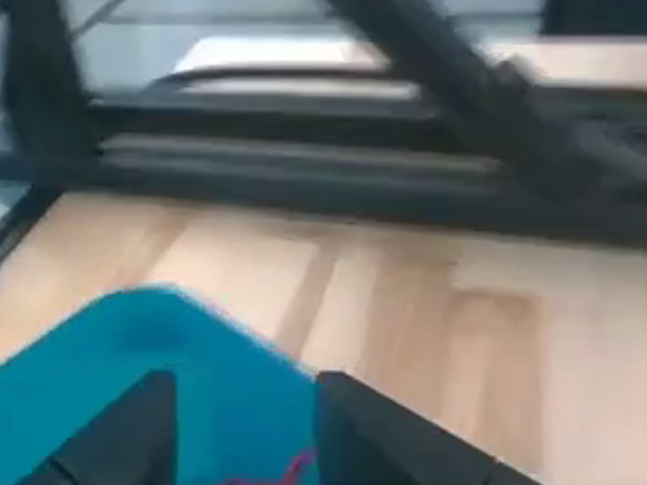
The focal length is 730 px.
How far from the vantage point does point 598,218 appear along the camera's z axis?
283 mm

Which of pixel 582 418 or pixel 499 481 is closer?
pixel 499 481

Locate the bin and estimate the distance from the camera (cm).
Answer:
(16, 423), 16.5 cm

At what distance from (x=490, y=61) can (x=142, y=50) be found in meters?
2.393

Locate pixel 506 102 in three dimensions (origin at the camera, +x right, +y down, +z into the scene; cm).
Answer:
(6.0, -4.7, 26.5)

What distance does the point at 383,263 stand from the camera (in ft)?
0.947

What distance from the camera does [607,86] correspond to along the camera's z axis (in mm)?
371

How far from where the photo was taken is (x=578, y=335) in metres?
0.256

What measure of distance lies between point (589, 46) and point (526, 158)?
0.574 ft

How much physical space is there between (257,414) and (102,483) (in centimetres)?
10.8

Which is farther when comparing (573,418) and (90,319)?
(573,418)

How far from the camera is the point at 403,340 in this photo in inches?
10.08

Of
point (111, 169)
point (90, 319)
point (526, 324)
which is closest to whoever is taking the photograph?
point (90, 319)

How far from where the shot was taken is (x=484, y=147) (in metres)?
0.278

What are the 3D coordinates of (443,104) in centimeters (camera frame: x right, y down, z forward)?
(4.0, -4.8, 27.0)

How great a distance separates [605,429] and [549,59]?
238mm

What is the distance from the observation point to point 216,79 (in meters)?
0.398

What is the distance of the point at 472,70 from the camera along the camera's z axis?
0.861ft
